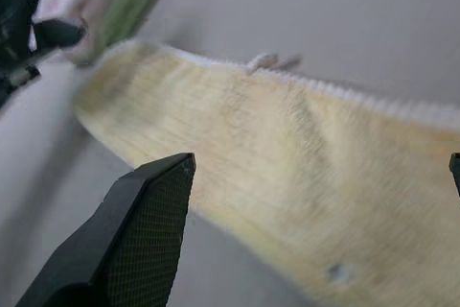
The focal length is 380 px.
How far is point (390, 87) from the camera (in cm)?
22.3
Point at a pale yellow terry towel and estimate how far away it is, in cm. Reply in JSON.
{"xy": [327, 177], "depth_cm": 21.2}
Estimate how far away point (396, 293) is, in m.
0.163
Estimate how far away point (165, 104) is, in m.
0.325
